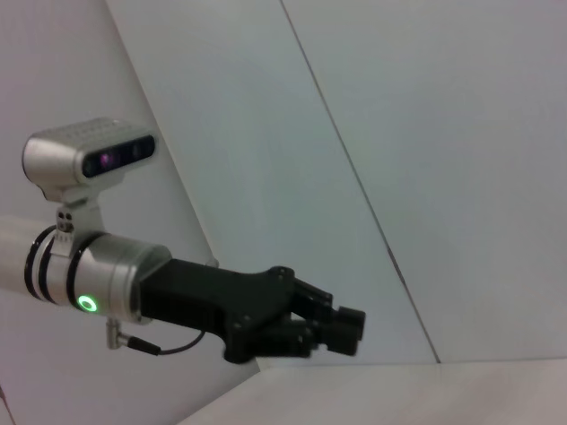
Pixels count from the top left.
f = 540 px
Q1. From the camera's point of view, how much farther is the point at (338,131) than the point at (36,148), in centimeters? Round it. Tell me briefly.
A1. The point at (338,131) is 34 centimeters farther back.

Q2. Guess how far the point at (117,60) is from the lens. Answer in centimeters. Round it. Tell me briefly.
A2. 102 centimeters, roughly.

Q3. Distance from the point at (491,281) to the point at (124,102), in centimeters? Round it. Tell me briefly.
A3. roughly 71 centimeters

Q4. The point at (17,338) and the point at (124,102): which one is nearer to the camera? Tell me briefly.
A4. The point at (17,338) is the nearer one.

